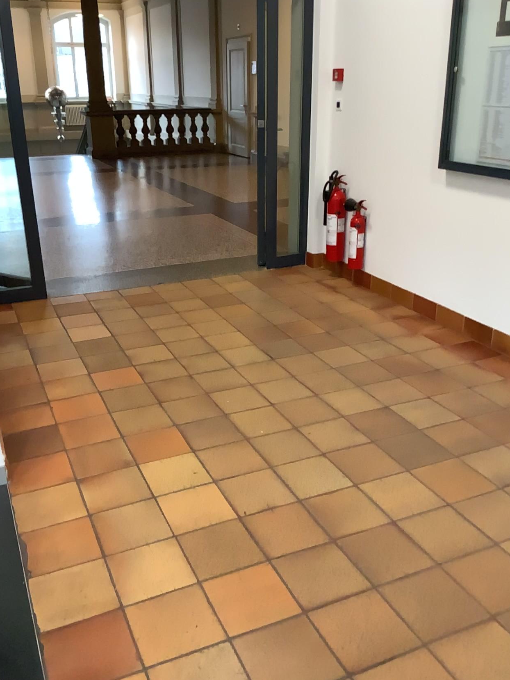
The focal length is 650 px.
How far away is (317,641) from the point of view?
1.88 m

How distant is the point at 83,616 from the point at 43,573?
250 mm

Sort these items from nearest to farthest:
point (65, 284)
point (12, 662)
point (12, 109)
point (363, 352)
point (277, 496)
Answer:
point (12, 662)
point (277, 496)
point (363, 352)
point (12, 109)
point (65, 284)

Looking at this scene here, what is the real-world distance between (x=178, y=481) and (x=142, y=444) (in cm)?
34

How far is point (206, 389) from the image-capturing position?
3.40 m

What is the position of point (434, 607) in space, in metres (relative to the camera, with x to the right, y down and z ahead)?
(0.54, 0.81, 2.01)

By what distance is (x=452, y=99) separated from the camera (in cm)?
385

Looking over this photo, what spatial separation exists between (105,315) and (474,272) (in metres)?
2.37

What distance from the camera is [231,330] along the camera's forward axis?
163 inches

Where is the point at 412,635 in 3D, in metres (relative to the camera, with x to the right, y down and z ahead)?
(0.45, 0.85, 1.91)

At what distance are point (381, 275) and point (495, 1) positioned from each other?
1.93 m

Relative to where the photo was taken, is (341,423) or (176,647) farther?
(341,423)

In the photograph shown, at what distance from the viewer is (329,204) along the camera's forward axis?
16.1 feet

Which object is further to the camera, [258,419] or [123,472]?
[258,419]

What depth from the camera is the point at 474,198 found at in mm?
3825

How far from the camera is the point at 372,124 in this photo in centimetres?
462

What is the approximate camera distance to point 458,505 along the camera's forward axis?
2484mm

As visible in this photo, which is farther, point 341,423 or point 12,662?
point 341,423

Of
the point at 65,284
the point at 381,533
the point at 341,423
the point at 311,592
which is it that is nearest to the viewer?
the point at 311,592

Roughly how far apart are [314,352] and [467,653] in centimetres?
216

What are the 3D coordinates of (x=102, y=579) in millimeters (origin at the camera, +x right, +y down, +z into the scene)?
(-490, 768, 2103)

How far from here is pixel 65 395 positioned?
130 inches

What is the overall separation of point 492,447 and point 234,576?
137 cm
